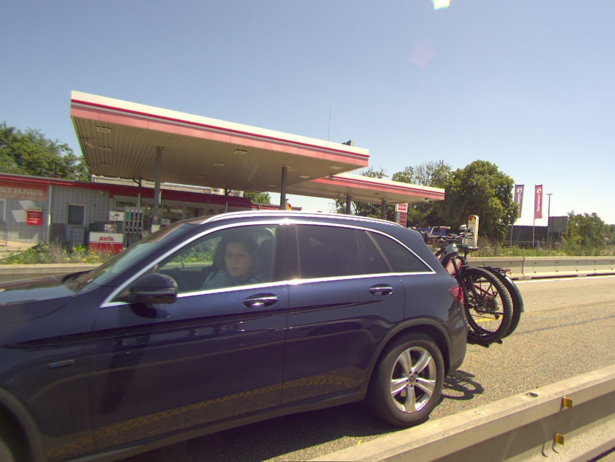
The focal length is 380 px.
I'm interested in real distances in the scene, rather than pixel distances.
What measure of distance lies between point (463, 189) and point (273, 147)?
118 ft

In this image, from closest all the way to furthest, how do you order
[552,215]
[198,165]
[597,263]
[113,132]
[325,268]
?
[325,268]
[113,132]
[597,263]
[198,165]
[552,215]

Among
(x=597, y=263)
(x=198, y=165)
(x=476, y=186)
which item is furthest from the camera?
(x=476, y=186)

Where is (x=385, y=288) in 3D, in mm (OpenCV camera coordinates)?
(613, 434, 2949)

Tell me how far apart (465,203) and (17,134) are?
54.3 metres

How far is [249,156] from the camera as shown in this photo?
18.5 metres

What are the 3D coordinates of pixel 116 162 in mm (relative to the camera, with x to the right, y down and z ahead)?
(-10744, -3716, 21826)

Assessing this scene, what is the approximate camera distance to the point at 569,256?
15319 millimetres

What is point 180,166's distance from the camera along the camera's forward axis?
22.2 m

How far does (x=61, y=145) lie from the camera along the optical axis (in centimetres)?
4590

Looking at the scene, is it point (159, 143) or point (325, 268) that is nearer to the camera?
point (325, 268)

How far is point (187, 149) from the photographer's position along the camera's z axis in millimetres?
17443

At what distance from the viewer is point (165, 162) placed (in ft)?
70.0

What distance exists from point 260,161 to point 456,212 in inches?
1412

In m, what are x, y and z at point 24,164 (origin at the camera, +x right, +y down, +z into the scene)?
(-31.82, -7.10, 43.99)

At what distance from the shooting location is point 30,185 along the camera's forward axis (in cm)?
2390

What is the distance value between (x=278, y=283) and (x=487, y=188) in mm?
46240

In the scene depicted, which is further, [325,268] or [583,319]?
[583,319]

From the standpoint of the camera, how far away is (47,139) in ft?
171

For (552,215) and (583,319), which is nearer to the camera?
(583,319)

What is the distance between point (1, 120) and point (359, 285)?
5933 centimetres

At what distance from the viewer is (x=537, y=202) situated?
153 ft

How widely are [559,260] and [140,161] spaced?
2099cm
